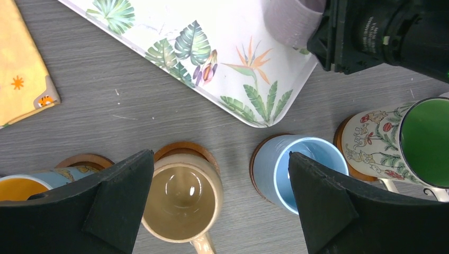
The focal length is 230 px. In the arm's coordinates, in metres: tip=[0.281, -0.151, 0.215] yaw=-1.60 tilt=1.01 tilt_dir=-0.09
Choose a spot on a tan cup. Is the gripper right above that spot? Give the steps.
Tan cup: pixel (184, 201)
Where the gripper would land: (210, 157)
Offset right in the picture: about -0.036 m
Offset up in the picture: about -0.061 m
Picture right, in the arm's axes = (cos(yaw), sin(yaw)) = (cos(-1.60), sin(-1.60)) = (-0.029, -1.000)
Picture up, in the arm's axes = (-sin(yaw), cos(yaw)) = (1.000, -0.029)
Move = offset right * picture right + offset up * picture up = -0.036 * (-0.029, -1.000) + (-0.061) * (1.000, -0.029) = (-0.060, 0.038) m
New position = tip + move = (0.281, -0.151) + (-0.060, 0.038) = (0.221, -0.113) m
Distance to move = sqrt((-0.060)^2 + 0.038^2) = 0.071 m
Lined up (within 0.02 m)? 0.071 >= 0.02, so no
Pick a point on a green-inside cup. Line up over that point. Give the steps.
Green-inside cup: pixel (424, 128)
Where the gripper would land: (210, 157)
Offset right in the picture: about 0.289 m
Offset up in the picture: about 0.037 m
Picture right, in the arm's axes = (cos(yaw), sin(yaw)) = (cos(-1.60), sin(-1.60)) = (-0.029, -1.000)
Picture up, in the arm's axes = (-sin(yaw), cos(yaw)) = (1.000, -0.029)
Move = offset right * picture right + offset up * picture up = 0.289 * (-0.029, -1.000) + 0.037 * (1.000, -0.029) = (0.029, -0.290) m
New position = tip + move = (0.281, -0.151) + (0.029, -0.290) = (0.310, -0.441) m
Distance to move = sqrt(0.029^2 + (-0.290)^2) = 0.291 m
Lined up before the move (within 0.02 m)? 0.291 >= 0.02, so no
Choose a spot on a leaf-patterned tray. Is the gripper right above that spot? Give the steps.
Leaf-patterned tray: pixel (203, 38)
Where the gripper would land: (210, 157)
Offset right in the picture: about -0.011 m
Offset up in the picture: about 0.183 m
Picture right, in the arm's axes = (cos(yaw), sin(yaw)) = (cos(-1.60), sin(-1.60)) = (-0.029, -1.000)
Picture up, in the arm's axes = (-sin(yaw), cos(yaw)) = (1.000, -0.029)
Move = offset right * picture right + offset up * picture up = -0.011 * (-0.029, -1.000) + 0.183 * (1.000, -0.029) = (0.183, 0.006) m
New position = tip + move = (0.281, -0.151) + (0.183, 0.006) = (0.464, -0.145) m
Distance to move = sqrt(0.183^2 + 0.006^2) = 0.183 m
Lined up (within 0.02 m)? 0.183 >= 0.02, so no
